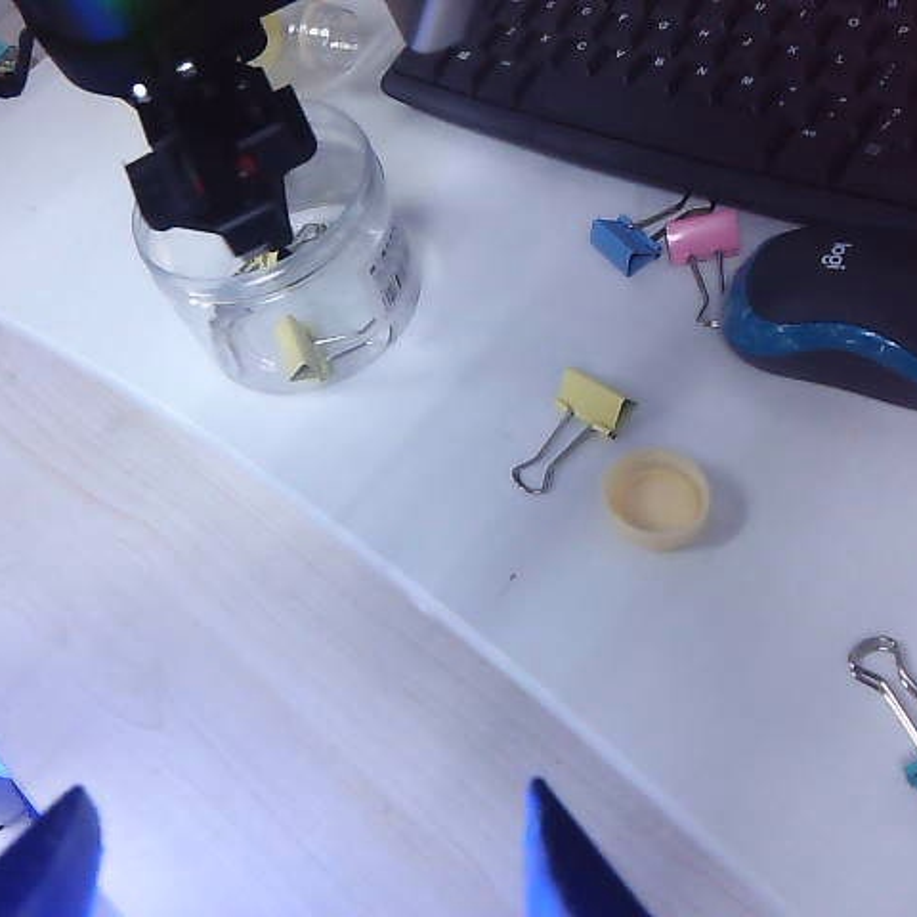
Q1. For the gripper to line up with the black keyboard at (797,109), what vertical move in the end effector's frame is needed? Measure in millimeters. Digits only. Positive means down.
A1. -20

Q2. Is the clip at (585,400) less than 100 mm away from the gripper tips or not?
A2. No

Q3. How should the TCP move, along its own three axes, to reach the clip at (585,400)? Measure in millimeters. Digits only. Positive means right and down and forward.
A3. +71, +64, +215

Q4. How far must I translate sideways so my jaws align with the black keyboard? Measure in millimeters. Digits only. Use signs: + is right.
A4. +156

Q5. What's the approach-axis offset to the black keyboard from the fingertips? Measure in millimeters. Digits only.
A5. 296

